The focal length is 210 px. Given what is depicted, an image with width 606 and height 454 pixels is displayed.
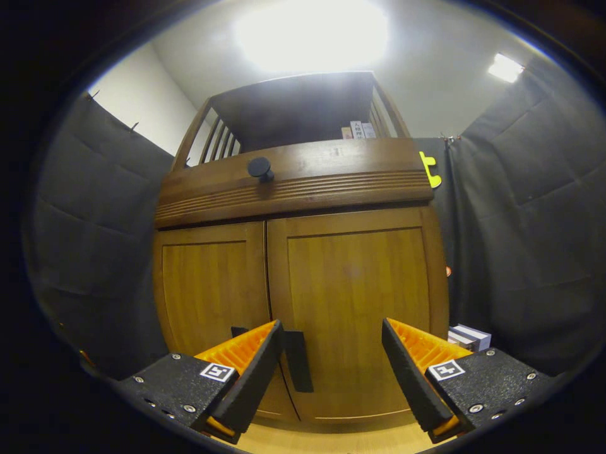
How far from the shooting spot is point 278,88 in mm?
504

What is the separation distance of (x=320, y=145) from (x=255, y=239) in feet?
0.753

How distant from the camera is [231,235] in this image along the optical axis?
331mm

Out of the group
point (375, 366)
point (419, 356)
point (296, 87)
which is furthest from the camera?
point (296, 87)

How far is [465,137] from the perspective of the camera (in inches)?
30.34

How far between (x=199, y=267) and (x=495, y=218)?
105.6 centimetres

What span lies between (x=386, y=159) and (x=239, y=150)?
2.036 feet

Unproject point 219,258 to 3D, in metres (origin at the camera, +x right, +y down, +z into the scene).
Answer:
(-0.144, 0.059, 0.325)

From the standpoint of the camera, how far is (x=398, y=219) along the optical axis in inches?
11.28

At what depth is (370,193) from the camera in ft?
0.985

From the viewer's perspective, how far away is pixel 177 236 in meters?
0.346

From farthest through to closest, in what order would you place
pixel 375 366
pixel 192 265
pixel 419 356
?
pixel 192 265 > pixel 375 366 > pixel 419 356

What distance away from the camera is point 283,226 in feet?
1.040

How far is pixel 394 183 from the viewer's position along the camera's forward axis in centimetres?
30.0

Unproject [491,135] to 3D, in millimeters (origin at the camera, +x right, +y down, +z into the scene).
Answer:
(876, -525, 551)

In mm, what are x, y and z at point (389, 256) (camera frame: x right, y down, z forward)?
(128, 50, 276)

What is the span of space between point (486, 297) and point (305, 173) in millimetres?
951

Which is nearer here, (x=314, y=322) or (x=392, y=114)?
(x=314, y=322)

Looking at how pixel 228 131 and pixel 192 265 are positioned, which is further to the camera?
pixel 228 131

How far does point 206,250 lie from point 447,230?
1086mm

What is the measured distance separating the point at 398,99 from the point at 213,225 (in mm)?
1549

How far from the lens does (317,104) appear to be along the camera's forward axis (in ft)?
1.877

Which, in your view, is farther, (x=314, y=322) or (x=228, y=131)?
(x=228, y=131)
